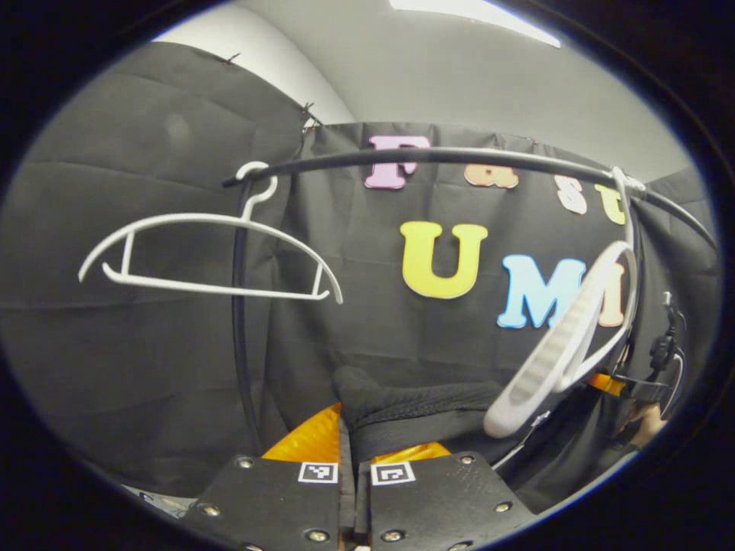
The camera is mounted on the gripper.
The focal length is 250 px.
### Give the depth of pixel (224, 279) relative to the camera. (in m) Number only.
0.748

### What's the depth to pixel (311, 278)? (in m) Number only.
0.940

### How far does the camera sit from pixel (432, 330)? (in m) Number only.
0.845

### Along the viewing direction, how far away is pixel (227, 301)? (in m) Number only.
0.769

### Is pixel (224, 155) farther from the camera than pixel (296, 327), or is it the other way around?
pixel (296, 327)

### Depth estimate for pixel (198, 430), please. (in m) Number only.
0.571

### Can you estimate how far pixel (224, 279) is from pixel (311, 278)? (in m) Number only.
0.335

